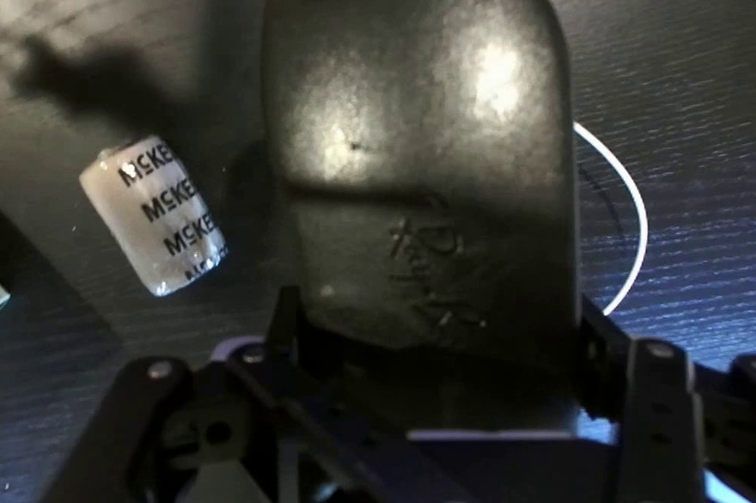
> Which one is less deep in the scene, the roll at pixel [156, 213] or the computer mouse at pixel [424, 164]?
The computer mouse is in front.
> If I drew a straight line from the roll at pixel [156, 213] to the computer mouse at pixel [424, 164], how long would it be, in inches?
Roughly 7.7 inches.
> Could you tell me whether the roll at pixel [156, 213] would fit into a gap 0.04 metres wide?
No
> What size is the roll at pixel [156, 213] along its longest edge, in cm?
Estimated 7.9 centimetres.
